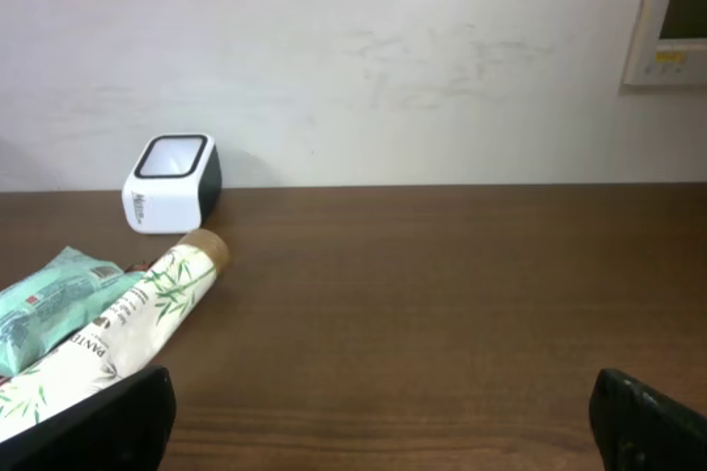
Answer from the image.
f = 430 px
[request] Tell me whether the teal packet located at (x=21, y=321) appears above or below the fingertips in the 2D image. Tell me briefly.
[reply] The teal packet located at (x=21, y=321) appears above the fingertips in the 2D image.
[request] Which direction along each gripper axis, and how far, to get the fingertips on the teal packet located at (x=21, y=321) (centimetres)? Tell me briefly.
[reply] You'd move 24.5 centimeters left, 10.2 centimeters down and 16.2 centimeters forward.
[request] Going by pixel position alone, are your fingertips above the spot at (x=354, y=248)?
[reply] No.
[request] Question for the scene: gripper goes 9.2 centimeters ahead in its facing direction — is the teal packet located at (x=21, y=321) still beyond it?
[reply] yes
